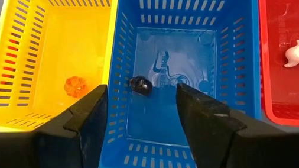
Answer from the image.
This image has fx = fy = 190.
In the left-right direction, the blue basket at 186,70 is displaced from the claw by 55 millimeters right.
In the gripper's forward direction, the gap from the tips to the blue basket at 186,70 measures 90 millimeters.
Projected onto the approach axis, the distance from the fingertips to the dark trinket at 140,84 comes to 75 millimeters.
